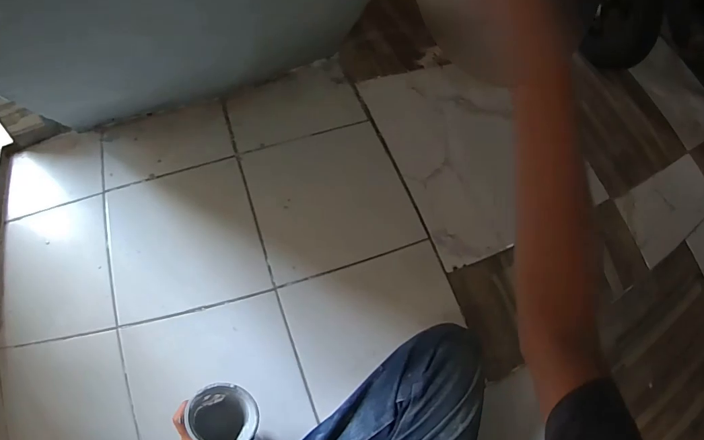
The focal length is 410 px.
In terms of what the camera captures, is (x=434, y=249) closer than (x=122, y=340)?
No

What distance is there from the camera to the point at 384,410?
484mm

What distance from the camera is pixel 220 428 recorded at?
47.7cm

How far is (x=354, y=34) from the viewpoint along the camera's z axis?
1004mm

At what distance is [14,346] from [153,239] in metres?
0.390

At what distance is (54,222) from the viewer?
0.728 meters

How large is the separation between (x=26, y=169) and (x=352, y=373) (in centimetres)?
87.7

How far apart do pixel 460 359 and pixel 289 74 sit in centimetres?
77.6

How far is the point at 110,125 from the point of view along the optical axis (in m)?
0.830

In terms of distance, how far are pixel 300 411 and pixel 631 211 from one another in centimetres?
86.7

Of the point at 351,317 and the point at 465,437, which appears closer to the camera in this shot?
the point at 465,437

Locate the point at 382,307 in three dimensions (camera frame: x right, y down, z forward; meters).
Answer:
(0.055, 0.153, 0.716)

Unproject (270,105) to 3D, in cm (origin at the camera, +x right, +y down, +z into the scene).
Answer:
(-18.2, -25.8, 89.9)

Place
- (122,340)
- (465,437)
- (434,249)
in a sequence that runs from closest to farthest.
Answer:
(465,437), (122,340), (434,249)

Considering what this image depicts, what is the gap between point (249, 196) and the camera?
794 millimetres

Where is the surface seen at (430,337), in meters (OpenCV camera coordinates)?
(0.102, 0.150, 0.508)

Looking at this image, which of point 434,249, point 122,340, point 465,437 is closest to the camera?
point 465,437

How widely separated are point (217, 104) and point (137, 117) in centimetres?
19.6

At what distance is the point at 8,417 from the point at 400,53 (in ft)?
4.060

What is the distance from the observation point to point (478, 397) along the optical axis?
481 mm

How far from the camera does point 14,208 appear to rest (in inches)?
28.55

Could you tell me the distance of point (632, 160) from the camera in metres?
0.922
